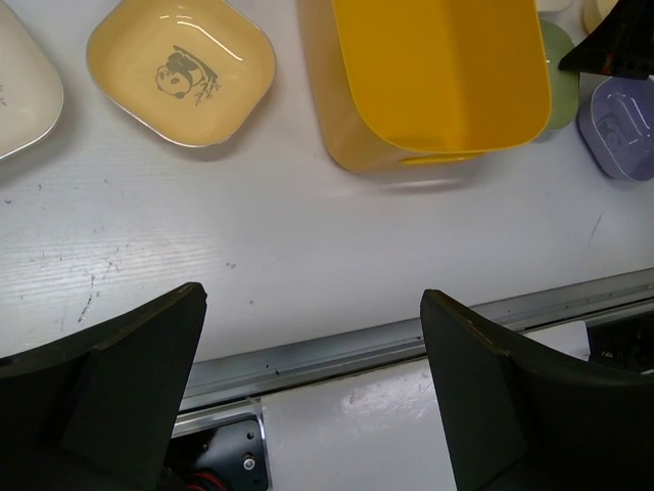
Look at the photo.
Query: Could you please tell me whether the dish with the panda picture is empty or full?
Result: It is empty.
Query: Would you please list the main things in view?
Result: There are several small dishes, a yellow bin, a white table with a metal edge, and dark gripper fingers.
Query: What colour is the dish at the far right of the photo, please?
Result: It is purple.
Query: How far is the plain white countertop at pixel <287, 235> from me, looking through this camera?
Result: roughly 0.400 metres
